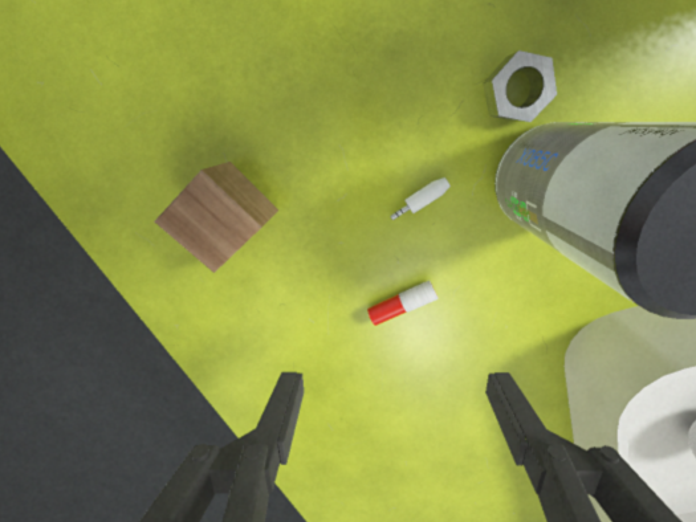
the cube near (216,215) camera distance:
0.19 metres
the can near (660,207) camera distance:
0.10 metres
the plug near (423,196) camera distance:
0.21 metres
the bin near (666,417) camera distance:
0.28 metres
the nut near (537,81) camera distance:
0.18 metres
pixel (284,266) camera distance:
0.25 metres
